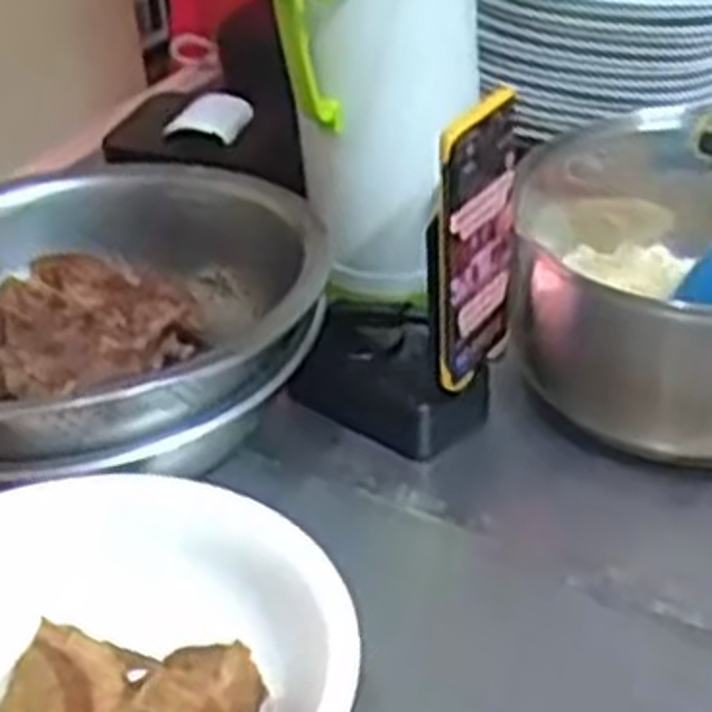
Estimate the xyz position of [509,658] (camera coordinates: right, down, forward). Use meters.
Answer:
(0.082, 0.162, 0.702)

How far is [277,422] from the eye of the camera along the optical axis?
872mm

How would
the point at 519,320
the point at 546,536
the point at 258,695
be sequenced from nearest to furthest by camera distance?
the point at 258,695, the point at 546,536, the point at 519,320

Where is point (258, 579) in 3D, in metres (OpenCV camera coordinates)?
(-0.049, 0.112, 0.666)

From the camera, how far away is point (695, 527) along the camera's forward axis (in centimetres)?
75.9

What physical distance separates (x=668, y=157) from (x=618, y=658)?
0.387 metres

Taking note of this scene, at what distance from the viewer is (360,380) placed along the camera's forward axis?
0.838 m

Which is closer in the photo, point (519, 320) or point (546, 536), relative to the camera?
point (546, 536)

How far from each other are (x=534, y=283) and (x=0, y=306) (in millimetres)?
338

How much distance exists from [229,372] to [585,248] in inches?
12.59

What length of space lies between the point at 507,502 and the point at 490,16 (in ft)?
1.288

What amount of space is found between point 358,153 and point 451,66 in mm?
84

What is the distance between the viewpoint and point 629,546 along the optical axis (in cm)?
74.3

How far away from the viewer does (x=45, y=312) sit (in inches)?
33.54

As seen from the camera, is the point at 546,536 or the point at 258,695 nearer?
the point at 258,695

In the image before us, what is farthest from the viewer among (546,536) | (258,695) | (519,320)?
(519,320)

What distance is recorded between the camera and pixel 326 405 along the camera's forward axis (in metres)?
0.850

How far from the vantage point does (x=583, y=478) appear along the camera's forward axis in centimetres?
80.2

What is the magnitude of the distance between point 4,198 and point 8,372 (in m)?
0.141

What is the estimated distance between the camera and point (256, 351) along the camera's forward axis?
731 mm

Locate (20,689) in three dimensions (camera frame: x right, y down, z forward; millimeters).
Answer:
(-161, 160, 640)

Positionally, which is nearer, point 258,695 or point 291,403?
point 258,695

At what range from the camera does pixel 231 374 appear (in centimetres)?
73.1
